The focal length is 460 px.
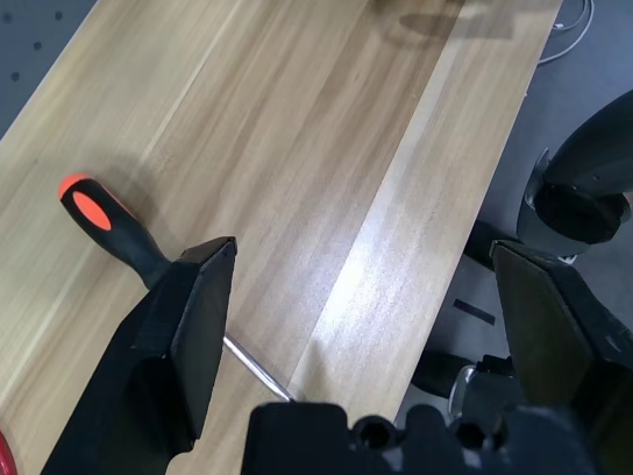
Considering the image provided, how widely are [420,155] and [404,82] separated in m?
0.047

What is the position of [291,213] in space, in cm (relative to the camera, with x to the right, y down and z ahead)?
(-1.3, -1.3, 24.7)

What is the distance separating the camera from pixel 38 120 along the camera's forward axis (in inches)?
11.39

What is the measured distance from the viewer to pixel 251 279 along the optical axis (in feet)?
0.789

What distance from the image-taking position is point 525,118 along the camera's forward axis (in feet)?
2.796

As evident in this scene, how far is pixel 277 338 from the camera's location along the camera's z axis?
0.230 meters

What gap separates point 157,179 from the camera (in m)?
0.265

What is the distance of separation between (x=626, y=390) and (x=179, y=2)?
320mm

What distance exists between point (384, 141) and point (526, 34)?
104mm

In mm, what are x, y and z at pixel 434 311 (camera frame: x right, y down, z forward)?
(57, 35, 221)

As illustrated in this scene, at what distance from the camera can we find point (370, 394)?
21.6 cm

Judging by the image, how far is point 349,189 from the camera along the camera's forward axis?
245mm

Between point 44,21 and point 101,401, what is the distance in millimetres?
296

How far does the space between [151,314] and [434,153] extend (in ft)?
0.624

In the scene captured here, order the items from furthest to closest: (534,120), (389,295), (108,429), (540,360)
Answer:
(534,120) > (389,295) > (540,360) > (108,429)

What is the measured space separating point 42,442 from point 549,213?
464 millimetres

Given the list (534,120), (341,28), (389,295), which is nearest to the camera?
(389,295)

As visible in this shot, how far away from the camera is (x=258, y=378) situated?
0.225 metres

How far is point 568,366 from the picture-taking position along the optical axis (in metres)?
0.082

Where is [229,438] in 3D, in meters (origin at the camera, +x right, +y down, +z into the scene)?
(-0.041, 0.095, 0.221)

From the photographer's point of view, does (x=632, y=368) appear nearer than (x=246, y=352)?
Yes

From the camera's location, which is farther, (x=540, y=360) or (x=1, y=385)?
(x=1, y=385)

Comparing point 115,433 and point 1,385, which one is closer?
point 115,433
